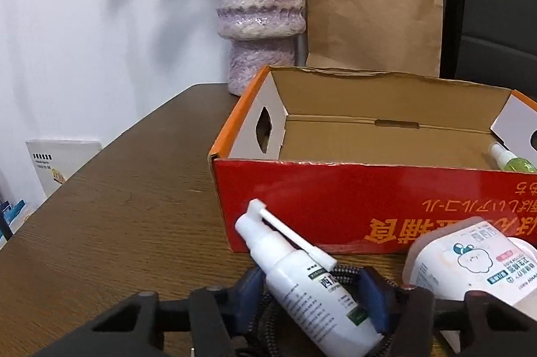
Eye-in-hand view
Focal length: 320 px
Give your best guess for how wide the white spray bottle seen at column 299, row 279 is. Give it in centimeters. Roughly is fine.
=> It measures about 3 cm.
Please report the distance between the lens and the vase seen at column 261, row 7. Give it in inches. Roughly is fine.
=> About 14 in.
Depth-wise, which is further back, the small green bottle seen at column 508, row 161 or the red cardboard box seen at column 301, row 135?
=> My answer is the red cardboard box.
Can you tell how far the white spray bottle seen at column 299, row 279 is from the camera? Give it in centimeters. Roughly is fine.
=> About 14 cm.
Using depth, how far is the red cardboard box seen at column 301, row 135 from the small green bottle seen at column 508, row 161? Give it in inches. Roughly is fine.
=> It comes to 9 in.
